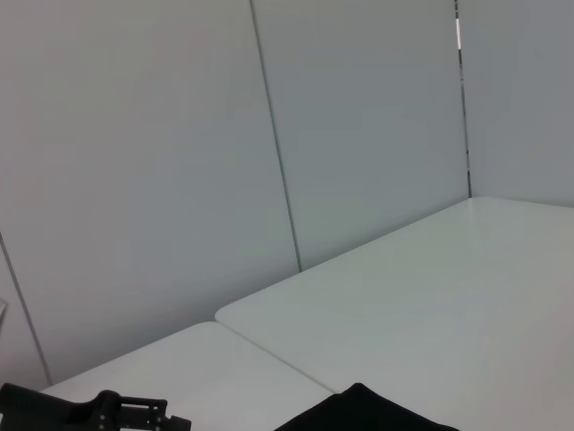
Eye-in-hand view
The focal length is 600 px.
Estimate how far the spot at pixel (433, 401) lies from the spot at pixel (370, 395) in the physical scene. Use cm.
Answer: Around 6.1 centimetres.
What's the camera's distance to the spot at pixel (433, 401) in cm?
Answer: Around 57.1 centimetres.
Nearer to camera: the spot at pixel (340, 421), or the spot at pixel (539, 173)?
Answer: The spot at pixel (340, 421).
